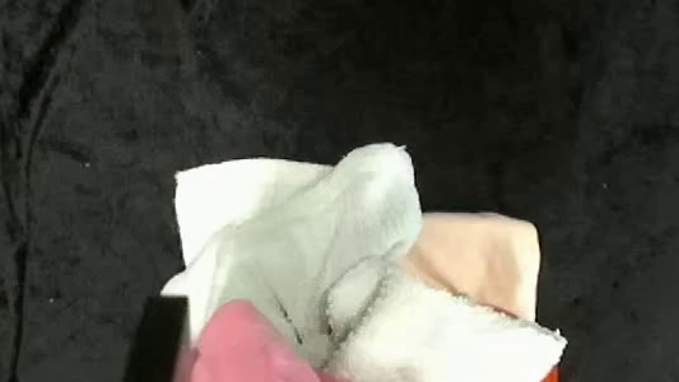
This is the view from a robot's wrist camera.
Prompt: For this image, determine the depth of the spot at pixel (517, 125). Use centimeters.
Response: 53.4 cm

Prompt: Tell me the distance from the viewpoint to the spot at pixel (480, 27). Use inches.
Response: 20.7 in

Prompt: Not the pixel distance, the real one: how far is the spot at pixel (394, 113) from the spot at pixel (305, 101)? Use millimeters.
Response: 50 mm

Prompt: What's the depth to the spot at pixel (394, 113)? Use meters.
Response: 0.522 m

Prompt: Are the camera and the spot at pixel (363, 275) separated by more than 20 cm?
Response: Yes

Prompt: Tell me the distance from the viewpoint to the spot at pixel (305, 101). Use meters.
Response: 0.513 m

